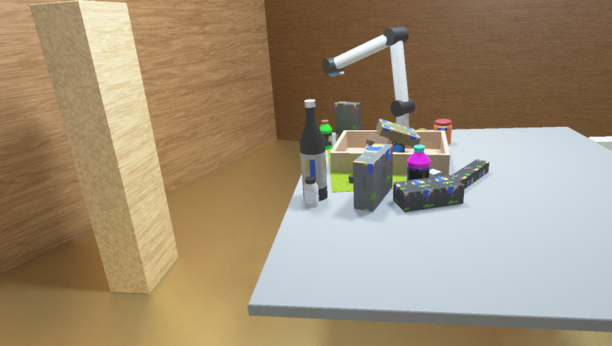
Camera distance of the box near [347, 117]? No need to be exact. Reply in plain English.
Answer:
The depth is 169 centimeters.
Say the depth of the bottle near [311, 192]. No need to be exact. Reply in plain English.
Answer:
Roughly 116 centimeters.
Let me know the depth of the point at [409, 178]. No need to be exact. Reply in plain English.
Answer:
About 121 centimeters.
how far past the point at [593, 342] is the point at [188, 305], depth-wise
No need to be exact. Reply in plain English.
Answer:
Estimated 42 centimeters.
So which is further, the point at [386, 162] or the point at [69, 24]? Reply in plain English.
Answer:
Looks like the point at [69, 24].
Which is farther from the spot the photo was taken from, the point at [366, 171] or the point at [444, 135]? Reply in plain English.
Answer:
The point at [444, 135].
Using depth, how far is the bottle near [311, 192] from the point at [69, 24]? No need to be exact. Reply in plain English.
Answer:
About 147 centimeters apart.
